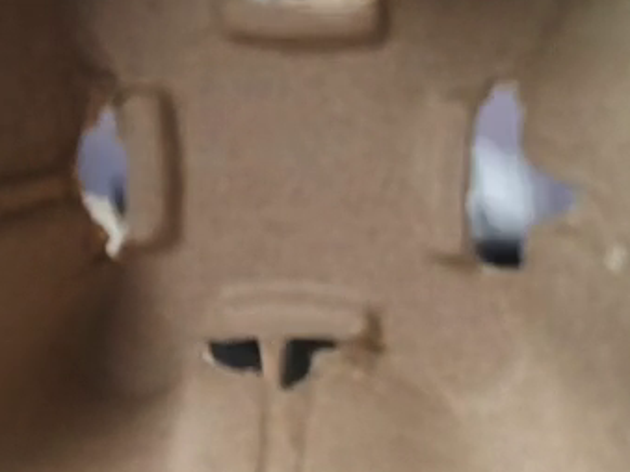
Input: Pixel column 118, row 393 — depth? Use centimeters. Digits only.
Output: 10.5
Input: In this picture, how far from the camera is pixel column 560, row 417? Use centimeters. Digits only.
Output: 9.5
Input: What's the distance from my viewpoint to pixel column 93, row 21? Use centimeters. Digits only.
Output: 10.0
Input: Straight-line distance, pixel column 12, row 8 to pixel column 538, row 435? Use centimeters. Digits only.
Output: 6.9
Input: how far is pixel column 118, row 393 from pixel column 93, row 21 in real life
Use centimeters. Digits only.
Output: 4.2
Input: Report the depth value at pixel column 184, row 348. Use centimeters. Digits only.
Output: 10.9
